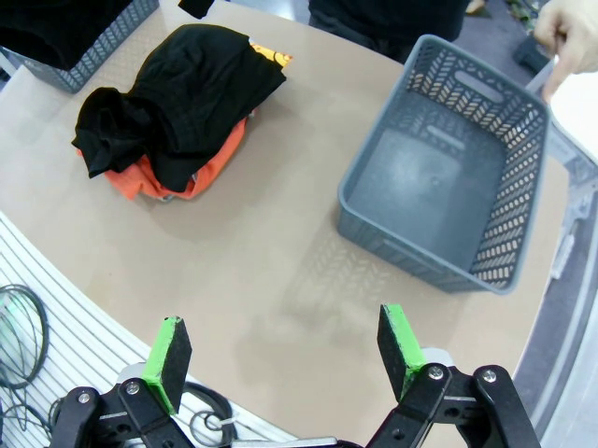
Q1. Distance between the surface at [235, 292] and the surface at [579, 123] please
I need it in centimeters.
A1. 76.9 cm

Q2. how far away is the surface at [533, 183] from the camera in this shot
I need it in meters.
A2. 0.361 m

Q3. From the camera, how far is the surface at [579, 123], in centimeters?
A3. 53.0 cm

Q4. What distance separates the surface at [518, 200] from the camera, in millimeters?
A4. 386 mm

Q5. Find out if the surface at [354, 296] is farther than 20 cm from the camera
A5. yes

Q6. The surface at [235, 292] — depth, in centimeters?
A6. 43.8 cm

